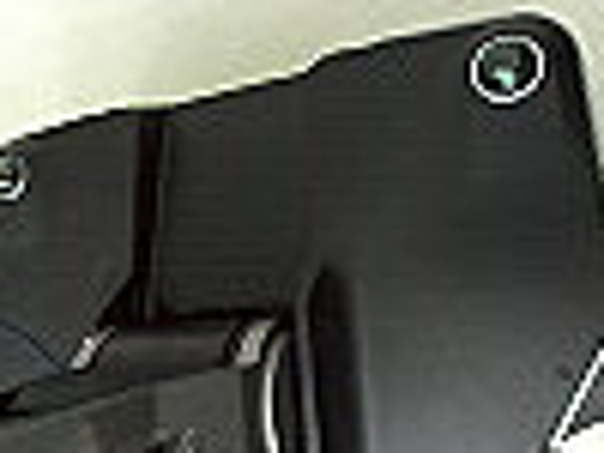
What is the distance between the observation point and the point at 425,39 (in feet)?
1.51

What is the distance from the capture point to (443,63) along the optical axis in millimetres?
453

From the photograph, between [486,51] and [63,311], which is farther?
[63,311]

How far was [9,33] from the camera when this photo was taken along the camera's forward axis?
3.427 feet

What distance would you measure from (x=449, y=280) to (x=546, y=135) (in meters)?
0.13

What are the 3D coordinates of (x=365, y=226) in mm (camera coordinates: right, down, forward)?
(53, 0, 454)

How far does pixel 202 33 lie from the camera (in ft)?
2.89

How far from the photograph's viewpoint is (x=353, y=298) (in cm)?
44.6

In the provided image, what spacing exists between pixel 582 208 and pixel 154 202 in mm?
405

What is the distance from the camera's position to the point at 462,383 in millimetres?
413

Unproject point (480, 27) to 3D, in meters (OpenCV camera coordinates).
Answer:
(0.145, -0.163, 0.446)

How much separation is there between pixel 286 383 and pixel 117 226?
0.874 ft

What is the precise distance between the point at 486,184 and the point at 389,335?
14.1cm

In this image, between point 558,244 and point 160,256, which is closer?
point 558,244

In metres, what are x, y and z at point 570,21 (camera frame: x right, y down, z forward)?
(0.334, -0.256, 0.680)

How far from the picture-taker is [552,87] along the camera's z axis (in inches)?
16.59

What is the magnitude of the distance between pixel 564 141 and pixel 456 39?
121 millimetres

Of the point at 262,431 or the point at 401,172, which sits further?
the point at 401,172

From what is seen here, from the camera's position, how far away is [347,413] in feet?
1.41

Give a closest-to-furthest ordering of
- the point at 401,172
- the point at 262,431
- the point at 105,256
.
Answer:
the point at 262,431, the point at 401,172, the point at 105,256

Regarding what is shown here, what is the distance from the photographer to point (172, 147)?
60.4 cm

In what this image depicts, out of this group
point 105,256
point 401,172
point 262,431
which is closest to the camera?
point 262,431

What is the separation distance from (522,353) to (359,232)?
153 mm
